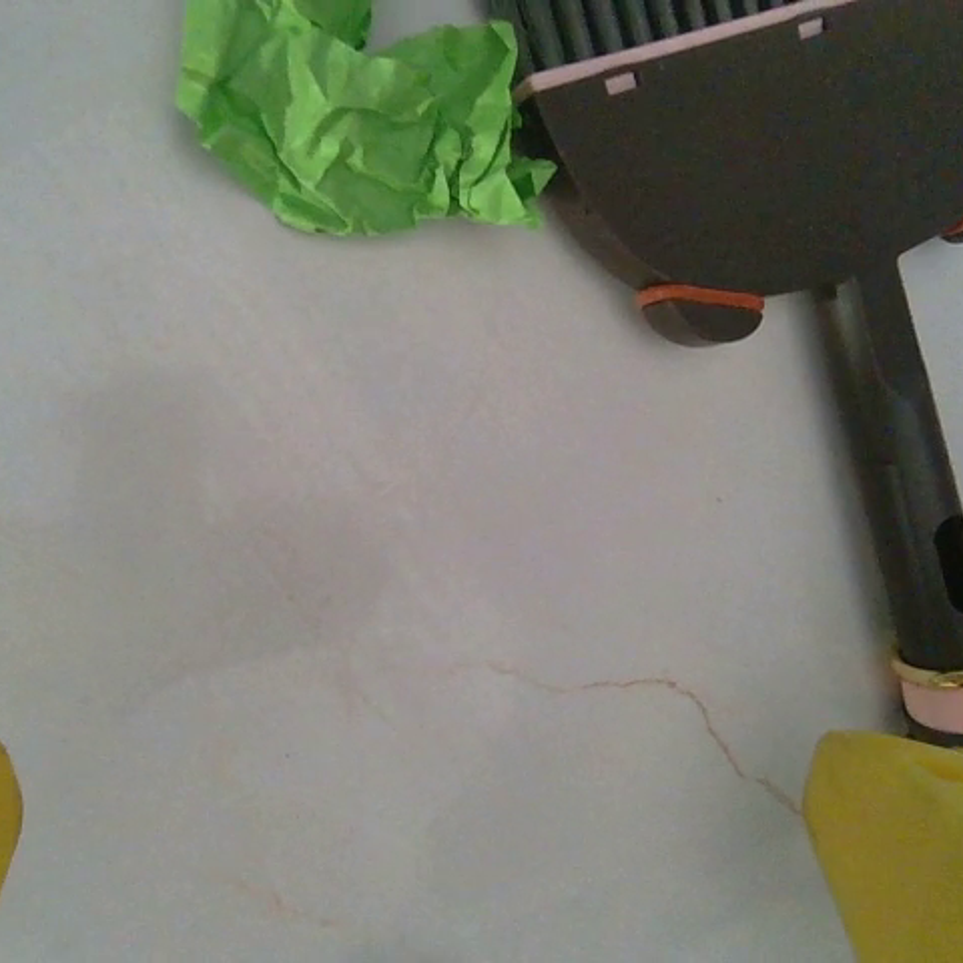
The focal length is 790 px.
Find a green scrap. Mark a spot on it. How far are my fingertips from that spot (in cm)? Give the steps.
Where the fingertips would meet: pixel (409, 773), depth ~ 9.4 cm
Green scrap: pixel (356, 121), depth ~ 15.4 cm
Ahead = object depth - fingertip depth = 15.4 - 9.4 = 6.0 cm
Right of the fingertips ~ -0.9 cm
Down from the fingertips ~ -10.5 cm
Total distance = sqrt(ahead**2 + right**2 + down**2) = sqrt(6.0**2 + (-0.9)**2 + (-10.5)**2) = 12.1 cm
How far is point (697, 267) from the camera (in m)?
0.178
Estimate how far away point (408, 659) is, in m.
0.184
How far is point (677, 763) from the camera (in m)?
0.209
